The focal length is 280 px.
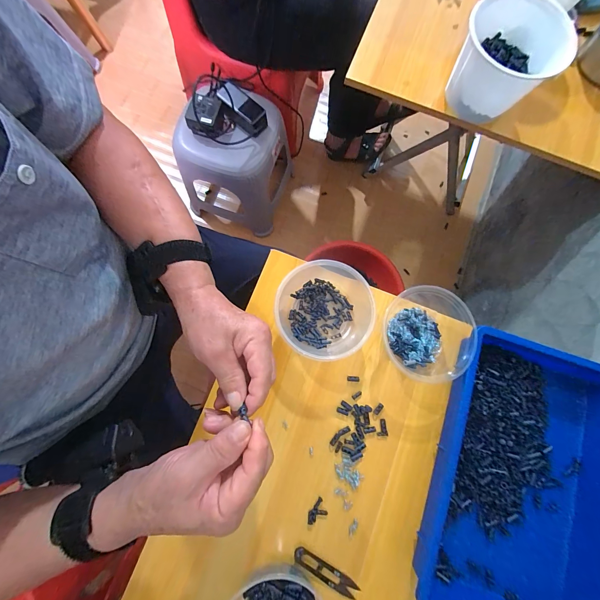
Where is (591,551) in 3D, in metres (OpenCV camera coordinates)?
(0.398, 0.343, 0.384)

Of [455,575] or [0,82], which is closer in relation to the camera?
[0,82]

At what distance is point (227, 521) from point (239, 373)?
112 mm

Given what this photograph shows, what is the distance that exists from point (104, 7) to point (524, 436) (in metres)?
2.077

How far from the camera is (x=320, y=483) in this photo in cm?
41.2

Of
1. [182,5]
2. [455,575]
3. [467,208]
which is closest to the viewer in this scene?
[455,575]

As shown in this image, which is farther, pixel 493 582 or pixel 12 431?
pixel 493 582

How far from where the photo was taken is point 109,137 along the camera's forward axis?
0.898 feet

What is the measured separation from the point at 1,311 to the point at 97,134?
0.179 metres

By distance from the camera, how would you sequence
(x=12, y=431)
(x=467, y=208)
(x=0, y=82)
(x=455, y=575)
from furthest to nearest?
(x=467, y=208), (x=455, y=575), (x=12, y=431), (x=0, y=82)

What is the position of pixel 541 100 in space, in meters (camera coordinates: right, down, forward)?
(0.470, -0.387, 0.546)

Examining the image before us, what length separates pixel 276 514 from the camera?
15.93 inches

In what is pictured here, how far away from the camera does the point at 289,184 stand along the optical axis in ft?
3.466

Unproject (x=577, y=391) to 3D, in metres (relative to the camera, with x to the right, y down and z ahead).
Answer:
(0.423, 0.140, 0.428)

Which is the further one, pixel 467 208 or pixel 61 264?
pixel 467 208

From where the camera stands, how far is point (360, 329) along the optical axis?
0.448 meters

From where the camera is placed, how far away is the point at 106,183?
270 mm

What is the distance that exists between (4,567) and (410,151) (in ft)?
3.734

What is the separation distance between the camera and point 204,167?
0.756 meters

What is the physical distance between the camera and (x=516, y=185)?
0.947m

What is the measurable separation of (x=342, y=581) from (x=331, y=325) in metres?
0.352

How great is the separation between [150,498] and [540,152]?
798 mm

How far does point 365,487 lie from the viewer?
412 millimetres
